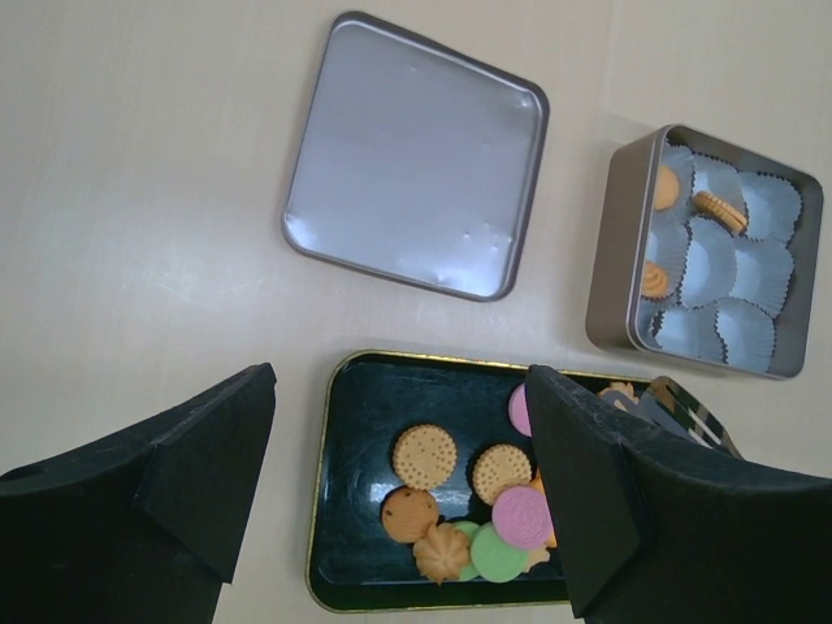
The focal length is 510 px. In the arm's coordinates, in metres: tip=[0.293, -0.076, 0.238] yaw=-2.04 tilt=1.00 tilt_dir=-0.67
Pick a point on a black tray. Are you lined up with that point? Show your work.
Black tray: at (382, 393)
Where the gripper would land if it went straight down: (317, 366)
Error right in the picture ≈ 0.047 m
Error up in the picture ≈ -0.020 m
Picture right, in the arm's axes = (cos(yaw), sin(yaw)) = (cos(-2.04), sin(-2.04)) = (-0.452, -0.892)
Picture up, in the arm's axes = (-sin(yaw), cos(yaw)) = (0.892, -0.452)
Move = error right × picture right + error up × picture up = 0.047 × (-0.452, -0.892) + (-0.020) × (0.892, -0.452) = (-0.039, -0.033) m
Goal = tip + move = (0.293, -0.076) + (-0.039, -0.033) = (0.254, -0.109) m
Length of the move = √((-0.039)² + (-0.033)²) = 0.051 m
Lined up (within 0.02 m)? 0.051 ≥ 0.02, so no
